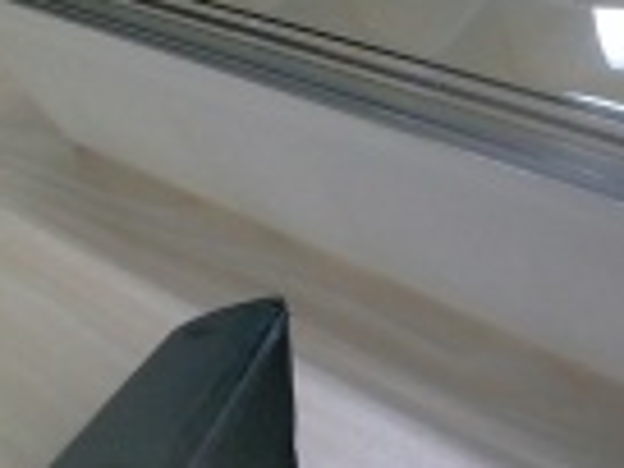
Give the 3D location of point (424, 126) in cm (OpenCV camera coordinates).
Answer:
(1.9, -1.8, 17.0)

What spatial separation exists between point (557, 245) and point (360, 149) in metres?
0.046

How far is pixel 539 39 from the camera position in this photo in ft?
0.749

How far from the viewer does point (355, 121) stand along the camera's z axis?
189 millimetres

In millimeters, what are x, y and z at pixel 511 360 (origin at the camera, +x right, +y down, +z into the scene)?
(46, 29, 227)

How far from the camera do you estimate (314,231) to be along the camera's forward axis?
10.18 inches

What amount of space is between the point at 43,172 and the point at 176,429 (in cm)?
29.1

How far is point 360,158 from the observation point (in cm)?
20.4

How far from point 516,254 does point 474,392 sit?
49 millimetres

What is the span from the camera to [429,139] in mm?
169

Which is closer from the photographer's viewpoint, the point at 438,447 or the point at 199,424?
the point at 199,424

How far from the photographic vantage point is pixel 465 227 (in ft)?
0.641

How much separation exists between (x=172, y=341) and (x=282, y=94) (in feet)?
0.334

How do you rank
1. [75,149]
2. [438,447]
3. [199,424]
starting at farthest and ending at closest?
[75,149] > [438,447] > [199,424]

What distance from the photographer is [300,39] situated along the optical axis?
191 millimetres

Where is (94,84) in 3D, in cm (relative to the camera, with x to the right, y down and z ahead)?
(-5.5, -3.9, 28.3)

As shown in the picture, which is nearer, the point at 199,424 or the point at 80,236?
the point at 199,424

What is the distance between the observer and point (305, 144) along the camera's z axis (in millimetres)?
218

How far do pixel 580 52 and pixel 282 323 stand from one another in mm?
146

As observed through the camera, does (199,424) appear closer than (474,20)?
Yes

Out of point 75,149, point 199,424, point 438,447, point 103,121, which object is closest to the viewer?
point 199,424

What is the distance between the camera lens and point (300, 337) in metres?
0.259
